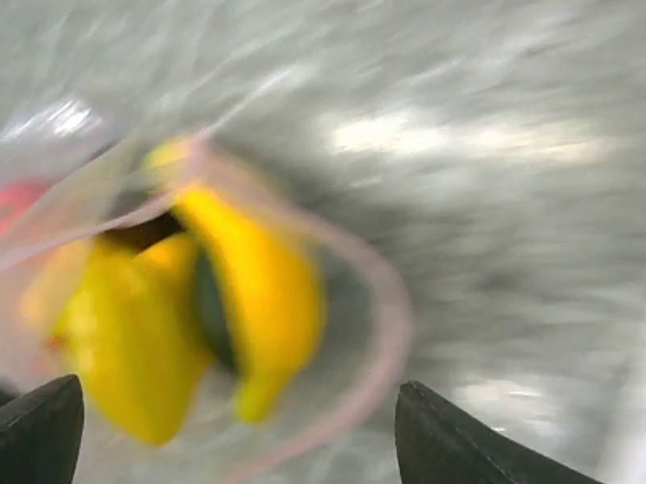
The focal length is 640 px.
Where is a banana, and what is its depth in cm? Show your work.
Position in the image: (271, 284)
Endpoints: (222, 302), (317, 272)
Span in the image = sqrt((317 - 222)**2 + (302 - 272)**2) = 100 px
Physical span ~ 4.6 cm
Distance from the camera = focal length * physical span / span in the image = 640 * 4.6 / 100 = 29.4 cm
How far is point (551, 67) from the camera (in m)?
0.270
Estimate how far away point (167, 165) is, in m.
0.350
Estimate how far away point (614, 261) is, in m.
0.264
